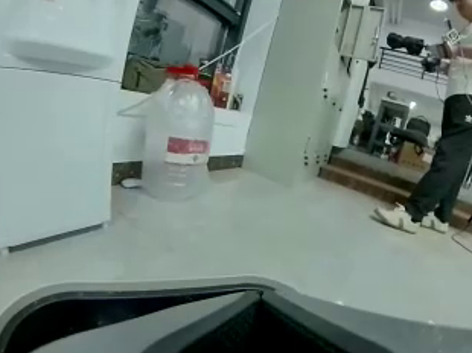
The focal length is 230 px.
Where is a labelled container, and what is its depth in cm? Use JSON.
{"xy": [183, 111], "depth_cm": 77.7}
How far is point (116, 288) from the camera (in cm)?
17.3
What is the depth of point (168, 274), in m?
0.487
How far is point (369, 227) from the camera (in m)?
1.083
